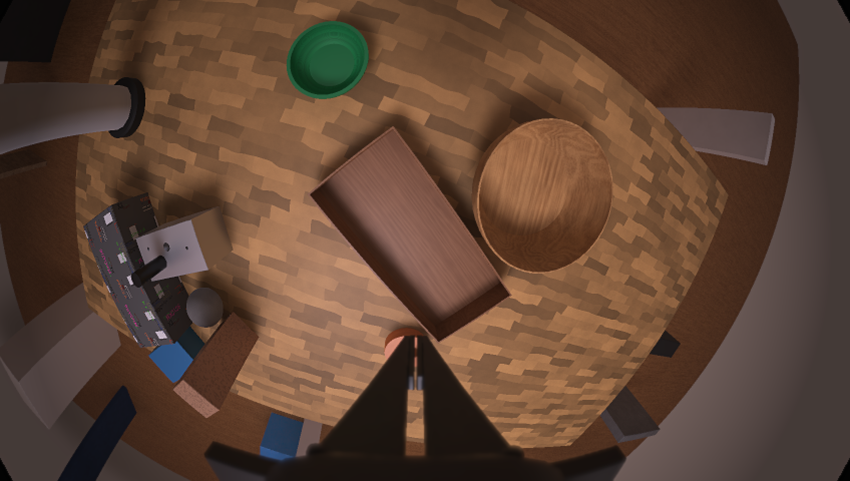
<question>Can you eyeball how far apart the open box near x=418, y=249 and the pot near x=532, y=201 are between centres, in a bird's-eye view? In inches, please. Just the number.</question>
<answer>5.9</answer>
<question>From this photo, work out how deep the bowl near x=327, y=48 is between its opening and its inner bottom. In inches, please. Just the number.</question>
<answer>1.1</answer>
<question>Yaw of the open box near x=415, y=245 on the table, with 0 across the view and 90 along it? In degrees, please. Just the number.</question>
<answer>54</answer>
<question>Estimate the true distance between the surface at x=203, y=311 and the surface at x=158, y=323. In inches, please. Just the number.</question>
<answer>3.1</answer>
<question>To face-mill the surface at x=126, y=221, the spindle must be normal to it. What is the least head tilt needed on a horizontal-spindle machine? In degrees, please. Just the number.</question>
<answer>0</answer>
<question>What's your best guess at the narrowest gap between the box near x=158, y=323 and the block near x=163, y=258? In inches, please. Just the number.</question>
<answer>0.4</answer>
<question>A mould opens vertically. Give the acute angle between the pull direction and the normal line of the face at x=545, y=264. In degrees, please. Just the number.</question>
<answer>85</answer>
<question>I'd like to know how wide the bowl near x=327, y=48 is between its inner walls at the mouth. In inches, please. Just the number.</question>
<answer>3.1</answer>
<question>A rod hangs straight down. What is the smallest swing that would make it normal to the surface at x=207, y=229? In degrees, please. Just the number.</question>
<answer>90</answer>
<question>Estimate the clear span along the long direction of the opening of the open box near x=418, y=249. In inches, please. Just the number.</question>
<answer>9.3</answer>
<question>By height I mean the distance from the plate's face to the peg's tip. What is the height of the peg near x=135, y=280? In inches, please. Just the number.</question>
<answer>2.1</answer>
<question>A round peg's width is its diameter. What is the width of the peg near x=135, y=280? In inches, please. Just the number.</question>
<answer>0.7</answer>
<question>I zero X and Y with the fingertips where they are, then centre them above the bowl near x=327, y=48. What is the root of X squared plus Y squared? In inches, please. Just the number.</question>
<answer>7.6</answer>
